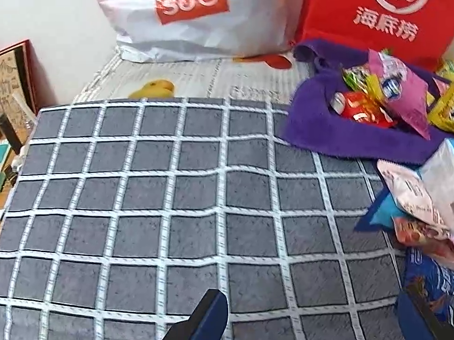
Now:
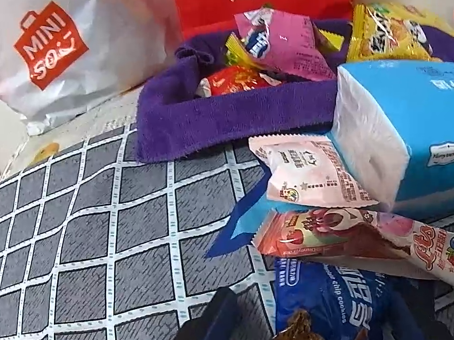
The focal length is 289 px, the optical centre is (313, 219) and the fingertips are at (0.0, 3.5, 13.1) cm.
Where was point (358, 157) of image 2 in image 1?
[441, 197]
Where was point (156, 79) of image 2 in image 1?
[314, 83]
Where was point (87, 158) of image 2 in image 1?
[230, 117]
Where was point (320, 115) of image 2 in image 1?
[419, 160]
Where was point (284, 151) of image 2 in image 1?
[406, 181]
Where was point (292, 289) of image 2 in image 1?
[417, 265]
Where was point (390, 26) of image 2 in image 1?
out of view
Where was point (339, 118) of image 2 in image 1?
[432, 167]
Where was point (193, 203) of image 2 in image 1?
[340, 192]
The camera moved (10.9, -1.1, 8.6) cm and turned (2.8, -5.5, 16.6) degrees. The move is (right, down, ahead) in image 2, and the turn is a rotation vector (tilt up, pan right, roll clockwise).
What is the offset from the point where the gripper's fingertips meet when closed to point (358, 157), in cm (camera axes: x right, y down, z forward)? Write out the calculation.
Same point in image 1: (441, 197)
Lens distortion: too large to triangulate
Depth by eye ≈ 15.3 cm
Right of the camera = (x − centre x) × depth ÷ focal length = (358 − 313) × 15.3 ÷ 289 = 2.4 cm
Down from the camera = (y − centre y) × depth ÷ focal length = (157 − 219) × 15.3 ÷ 289 = -3.3 cm
Offset = (right, down, depth) − fingertips = (2.4, -3.3, 15.3) − (0.0, 3.5, 13.1) = (2.4, -6.8, 2.2) cm
Between the fingers? no
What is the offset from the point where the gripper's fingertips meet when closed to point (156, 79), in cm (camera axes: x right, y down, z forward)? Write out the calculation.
Same point in image 1: (314, 83)
Lens distortion: too large to triangulate
Depth by eye ≈ 18.2 cm
Right of the camera ≈ -12.2 cm
Down from the camera ≈ -10.9 cm
Offset = (right, down, depth) − fingertips = (-12.2, -10.9, 18.2) − (0.0, 3.5, 13.1) = (-12.2, -14.4, 5.1) cm
Between the fingers? no
